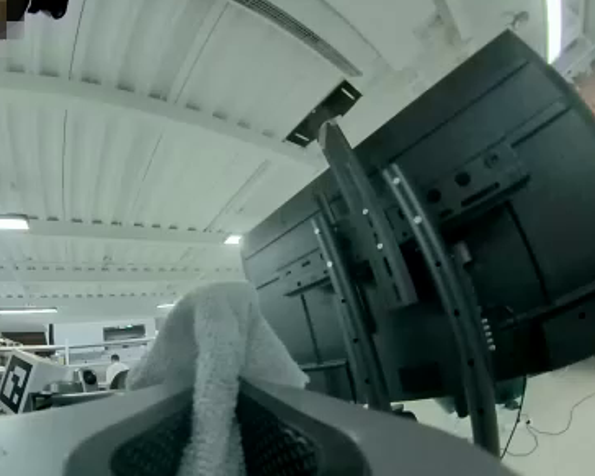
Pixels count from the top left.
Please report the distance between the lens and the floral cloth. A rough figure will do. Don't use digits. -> floral cloth not visible
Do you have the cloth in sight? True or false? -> true
